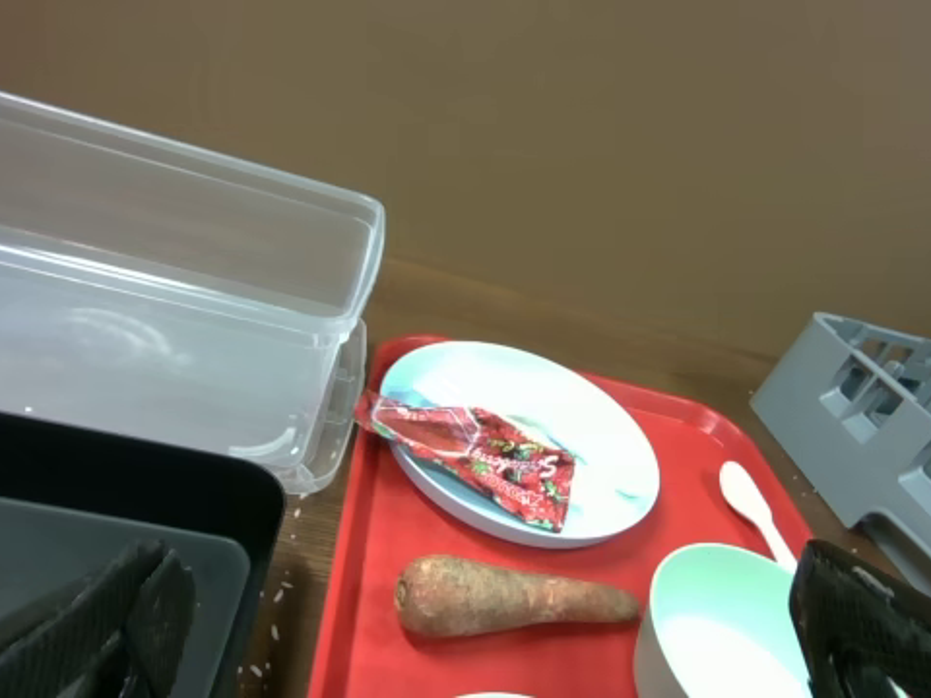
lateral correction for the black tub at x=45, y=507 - Left
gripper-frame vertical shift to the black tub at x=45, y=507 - Down by 4.2 inches
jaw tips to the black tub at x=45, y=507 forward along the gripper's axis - 5.5 inches
